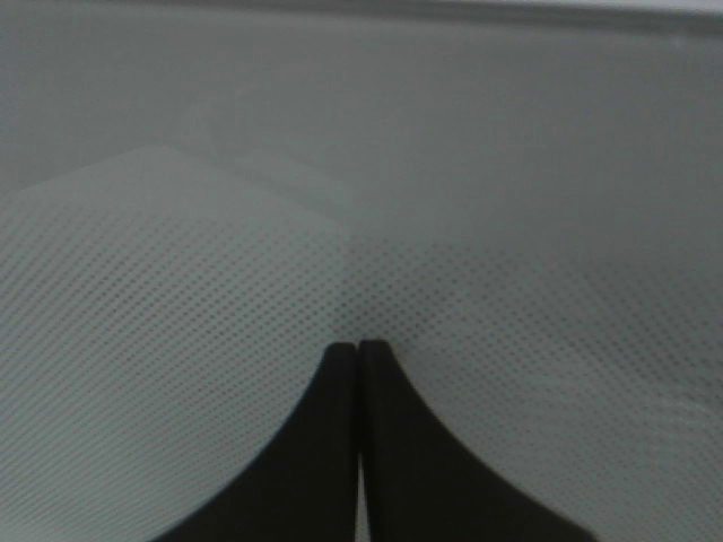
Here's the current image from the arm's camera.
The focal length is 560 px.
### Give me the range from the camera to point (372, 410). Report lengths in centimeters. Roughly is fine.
That's 9 cm.

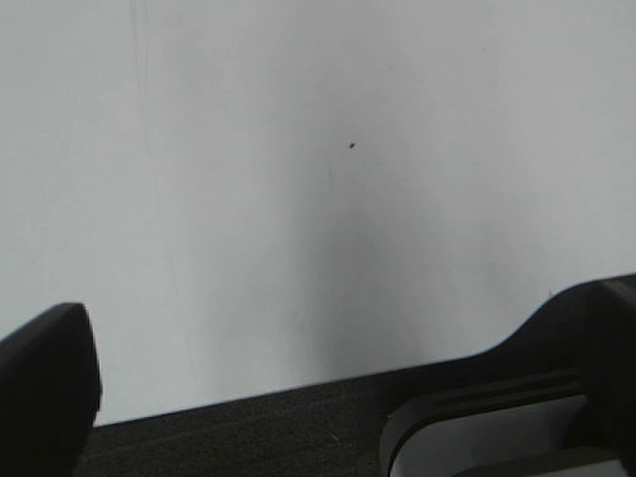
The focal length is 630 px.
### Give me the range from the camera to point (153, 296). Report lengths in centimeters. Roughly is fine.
That's 30 cm.

